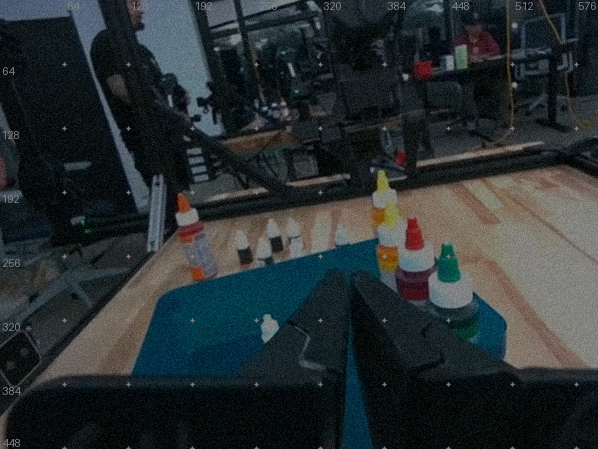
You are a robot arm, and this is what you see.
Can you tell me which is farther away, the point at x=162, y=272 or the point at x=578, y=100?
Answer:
Of the point at x=162, y=272 and the point at x=578, y=100, the more distant from the viewpoint is the point at x=578, y=100.
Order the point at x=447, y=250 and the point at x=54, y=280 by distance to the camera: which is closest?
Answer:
When the point at x=447, y=250 and the point at x=54, y=280 are compared by distance to the camera, the closer is the point at x=447, y=250.
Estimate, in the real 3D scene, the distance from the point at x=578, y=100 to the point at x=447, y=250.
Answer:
The 3D distance between the point at x=578, y=100 and the point at x=447, y=250 comes to 5126 mm.
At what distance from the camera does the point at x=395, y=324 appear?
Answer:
Measured from the camera, the point at x=395, y=324 is 73 mm away.
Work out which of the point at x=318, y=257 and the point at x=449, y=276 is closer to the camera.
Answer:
Between the point at x=318, y=257 and the point at x=449, y=276, the one more in the foreground is the point at x=449, y=276.
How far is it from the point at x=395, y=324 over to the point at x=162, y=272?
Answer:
The distance from the point at x=395, y=324 to the point at x=162, y=272 is 583 mm.
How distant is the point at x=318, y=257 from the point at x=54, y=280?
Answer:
The direct distance between the point at x=54, y=280 and the point at x=318, y=257 works out to 2626 mm.
